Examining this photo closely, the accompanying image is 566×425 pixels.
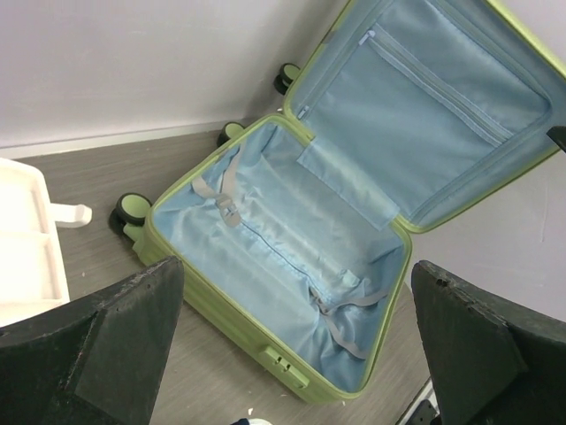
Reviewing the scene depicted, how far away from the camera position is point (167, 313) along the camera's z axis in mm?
131

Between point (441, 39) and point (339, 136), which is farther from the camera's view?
point (339, 136)

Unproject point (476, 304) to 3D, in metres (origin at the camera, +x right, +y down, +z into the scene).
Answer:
(0.047, 0.022, 0.090)

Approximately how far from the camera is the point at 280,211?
810 mm

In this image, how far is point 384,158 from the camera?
0.78m

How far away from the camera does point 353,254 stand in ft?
2.75

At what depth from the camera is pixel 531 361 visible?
68 millimetres

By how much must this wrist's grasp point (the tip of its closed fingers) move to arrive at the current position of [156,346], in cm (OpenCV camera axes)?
(-4.5, 2.3, -2.8)

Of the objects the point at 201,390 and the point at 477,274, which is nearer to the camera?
the point at 201,390

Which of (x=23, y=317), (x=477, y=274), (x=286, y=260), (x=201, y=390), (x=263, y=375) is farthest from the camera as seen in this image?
(x=477, y=274)

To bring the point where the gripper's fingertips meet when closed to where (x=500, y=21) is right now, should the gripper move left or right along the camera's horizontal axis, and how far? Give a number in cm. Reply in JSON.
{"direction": "right", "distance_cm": 30.9}

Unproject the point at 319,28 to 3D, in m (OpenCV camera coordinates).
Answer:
(0.078, -0.386, 0.799)

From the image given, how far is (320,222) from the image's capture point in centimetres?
84.0

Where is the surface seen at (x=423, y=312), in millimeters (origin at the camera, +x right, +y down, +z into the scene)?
(48, 34, 129)

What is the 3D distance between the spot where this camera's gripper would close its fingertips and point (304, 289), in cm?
60.8

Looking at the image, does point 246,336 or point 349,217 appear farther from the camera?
point 349,217

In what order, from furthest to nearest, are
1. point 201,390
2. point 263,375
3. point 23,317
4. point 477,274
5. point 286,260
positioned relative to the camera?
point 477,274 → point 286,260 → point 263,375 → point 201,390 → point 23,317

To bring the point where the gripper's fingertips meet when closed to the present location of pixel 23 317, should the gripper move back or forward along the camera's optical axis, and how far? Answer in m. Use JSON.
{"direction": "forward", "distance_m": 0.162}

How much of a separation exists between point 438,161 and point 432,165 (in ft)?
0.05

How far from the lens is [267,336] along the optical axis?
20.98 inches

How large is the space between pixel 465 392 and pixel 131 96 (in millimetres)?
697

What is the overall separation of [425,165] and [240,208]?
0.38 metres

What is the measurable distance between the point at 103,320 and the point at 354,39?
0.69 meters

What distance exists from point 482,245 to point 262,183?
0.49m

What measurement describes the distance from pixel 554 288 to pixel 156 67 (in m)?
0.86

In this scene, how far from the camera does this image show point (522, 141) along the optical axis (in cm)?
62.2

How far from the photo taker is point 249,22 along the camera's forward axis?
26.53 inches
